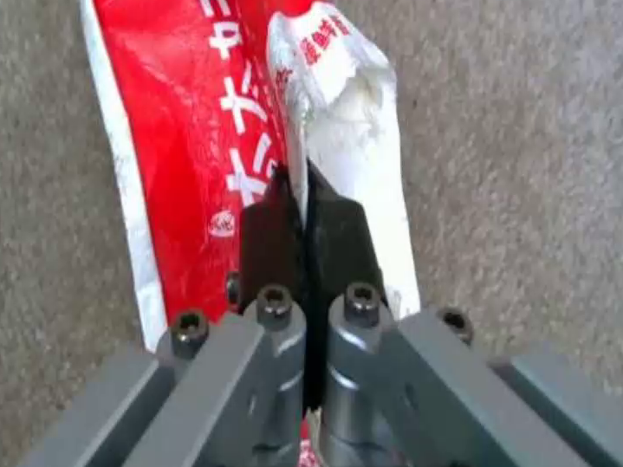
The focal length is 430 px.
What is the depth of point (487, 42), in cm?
18.3
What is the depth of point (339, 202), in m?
0.120
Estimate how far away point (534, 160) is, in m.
0.184
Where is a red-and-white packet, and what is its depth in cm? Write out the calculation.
Position in the image: (230, 72)
Edges: (112, 150), (395, 113)
Span in the image = √((395 - 112)² + (150 - 113)²) = 285 px
True span ≈ 10.3 cm
Depth = focal length × true span / span in the image = 430 × 10.3 / 285 = 15.5 cm
